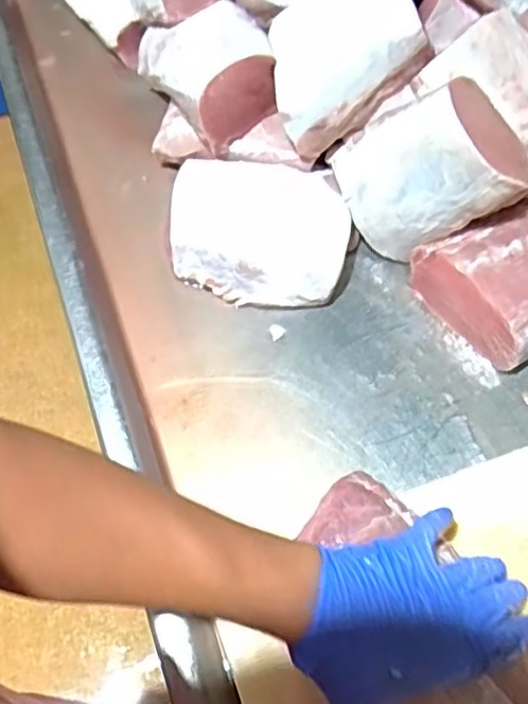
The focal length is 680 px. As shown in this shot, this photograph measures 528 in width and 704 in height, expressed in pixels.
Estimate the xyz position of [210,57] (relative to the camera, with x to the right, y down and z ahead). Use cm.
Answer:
(-5.3, -29.1, 65.0)

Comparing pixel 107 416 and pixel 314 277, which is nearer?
pixel 107 416

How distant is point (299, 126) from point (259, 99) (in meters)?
0.054

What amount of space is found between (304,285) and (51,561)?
36.6cm

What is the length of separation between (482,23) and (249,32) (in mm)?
221

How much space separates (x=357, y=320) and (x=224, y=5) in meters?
0.361

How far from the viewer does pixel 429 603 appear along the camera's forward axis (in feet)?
1.371

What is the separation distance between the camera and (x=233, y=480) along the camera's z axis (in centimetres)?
57.7

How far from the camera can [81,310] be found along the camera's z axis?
24.21 inches

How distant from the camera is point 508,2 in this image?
0.651 meters

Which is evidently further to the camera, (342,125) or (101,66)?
(101,66)

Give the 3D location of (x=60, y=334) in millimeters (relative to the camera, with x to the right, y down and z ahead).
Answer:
(-475, -41, 1550)

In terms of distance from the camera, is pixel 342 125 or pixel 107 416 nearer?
pixel 107 416

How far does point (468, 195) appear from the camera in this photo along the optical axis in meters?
0.582

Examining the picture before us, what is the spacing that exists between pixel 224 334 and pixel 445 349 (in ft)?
0.665

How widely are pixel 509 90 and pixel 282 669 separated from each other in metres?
0.509

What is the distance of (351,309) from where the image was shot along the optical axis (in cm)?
65.2

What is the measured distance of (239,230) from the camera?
638 mm

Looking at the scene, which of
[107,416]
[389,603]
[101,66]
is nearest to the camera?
[389,603]

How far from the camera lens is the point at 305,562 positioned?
388 millimetres

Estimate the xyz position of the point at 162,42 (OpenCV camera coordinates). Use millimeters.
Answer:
(-106, -324, 684)

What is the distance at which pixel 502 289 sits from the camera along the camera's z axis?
0.596 m

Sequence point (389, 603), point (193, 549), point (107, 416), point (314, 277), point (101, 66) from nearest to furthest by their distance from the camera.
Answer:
point (193, 549), point (389, 603), point (107, 416), point (314, 277), point (101, 66)
